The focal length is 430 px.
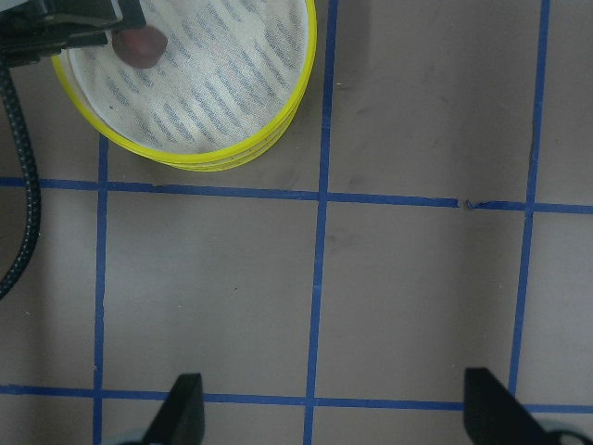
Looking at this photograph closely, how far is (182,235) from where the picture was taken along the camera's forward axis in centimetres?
48.2

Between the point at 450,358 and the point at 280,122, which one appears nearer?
the point at 280,122

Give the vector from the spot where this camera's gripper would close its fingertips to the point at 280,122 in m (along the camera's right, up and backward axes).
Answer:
(-0.029, 0.139, -0.190)

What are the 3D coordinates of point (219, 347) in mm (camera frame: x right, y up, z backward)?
(-96, -147, -493)

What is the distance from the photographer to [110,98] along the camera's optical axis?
0.38 metres

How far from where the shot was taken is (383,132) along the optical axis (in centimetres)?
47.9

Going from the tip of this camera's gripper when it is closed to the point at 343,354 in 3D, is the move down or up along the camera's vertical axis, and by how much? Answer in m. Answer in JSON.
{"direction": "down", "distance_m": 0.097}

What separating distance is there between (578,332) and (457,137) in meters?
0.27

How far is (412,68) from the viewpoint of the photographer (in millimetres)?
474

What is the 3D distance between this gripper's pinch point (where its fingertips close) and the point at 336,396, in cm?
37.4

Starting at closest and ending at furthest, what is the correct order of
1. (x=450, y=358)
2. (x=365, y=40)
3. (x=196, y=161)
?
(x=196, y=161) → (x=365, y=40) → (x=450, y=358)

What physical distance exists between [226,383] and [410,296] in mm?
236

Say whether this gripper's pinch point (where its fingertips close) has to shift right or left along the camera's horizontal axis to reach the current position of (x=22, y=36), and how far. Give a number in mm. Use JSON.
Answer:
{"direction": "left", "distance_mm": 171}

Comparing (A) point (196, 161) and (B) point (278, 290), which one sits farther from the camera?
(B) point (278, 290)

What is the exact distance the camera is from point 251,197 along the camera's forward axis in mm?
480

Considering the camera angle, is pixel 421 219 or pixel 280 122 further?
pixel 421 219

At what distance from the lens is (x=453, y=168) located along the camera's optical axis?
48.4 cm

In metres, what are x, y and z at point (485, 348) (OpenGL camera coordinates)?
(0.216, -0.151, -0.503)

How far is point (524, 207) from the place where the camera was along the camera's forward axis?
19.31 inches

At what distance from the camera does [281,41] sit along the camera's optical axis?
1.248 ft

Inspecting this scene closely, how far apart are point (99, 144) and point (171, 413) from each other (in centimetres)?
42.2

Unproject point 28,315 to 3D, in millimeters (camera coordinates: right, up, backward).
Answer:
(-311, -109, -484)

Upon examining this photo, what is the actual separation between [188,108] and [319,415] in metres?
0.37

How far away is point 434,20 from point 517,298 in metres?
0.33

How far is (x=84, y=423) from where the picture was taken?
0.50 m

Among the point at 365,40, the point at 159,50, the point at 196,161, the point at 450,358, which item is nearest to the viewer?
the point at 196,161

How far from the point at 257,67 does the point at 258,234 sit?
7.23 inches
